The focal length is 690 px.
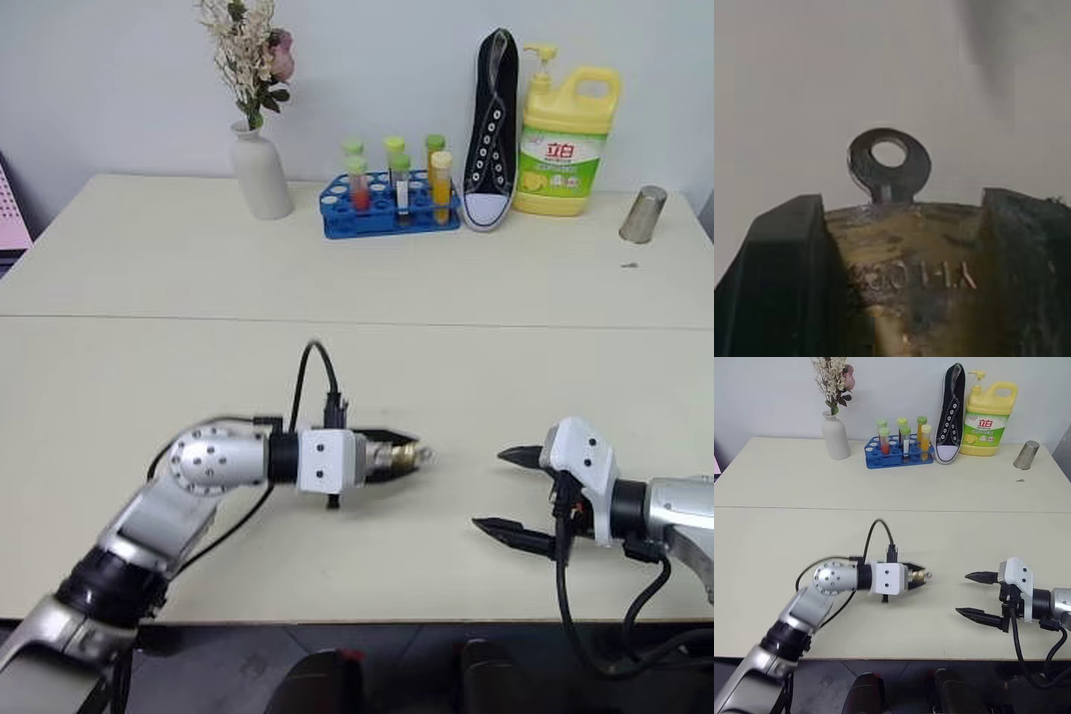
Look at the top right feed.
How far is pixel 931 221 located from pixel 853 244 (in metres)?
0.011

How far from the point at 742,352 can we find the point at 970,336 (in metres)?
0.031

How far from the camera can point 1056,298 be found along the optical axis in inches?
2.77

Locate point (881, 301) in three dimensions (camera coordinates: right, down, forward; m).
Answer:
(-0.002, 0.015, 0.088)

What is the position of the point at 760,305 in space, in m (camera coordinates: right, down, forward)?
(-0.013, 0.013, 0.070)

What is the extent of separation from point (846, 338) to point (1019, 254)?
0.024 m

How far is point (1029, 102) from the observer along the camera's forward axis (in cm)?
17.4

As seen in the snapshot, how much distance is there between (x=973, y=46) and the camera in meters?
0.191

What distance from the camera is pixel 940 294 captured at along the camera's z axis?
8.7 centimetres

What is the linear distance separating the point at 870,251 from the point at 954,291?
1.2cm

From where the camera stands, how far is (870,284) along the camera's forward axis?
0.089 meters

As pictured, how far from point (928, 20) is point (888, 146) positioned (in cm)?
9.7

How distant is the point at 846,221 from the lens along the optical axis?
93mm

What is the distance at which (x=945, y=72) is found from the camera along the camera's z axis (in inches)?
7.52

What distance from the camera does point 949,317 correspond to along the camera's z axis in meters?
0.086

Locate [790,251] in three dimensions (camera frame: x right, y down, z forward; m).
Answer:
(-0.012, 0.008, 0.079)

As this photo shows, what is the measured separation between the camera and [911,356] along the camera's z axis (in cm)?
8.4
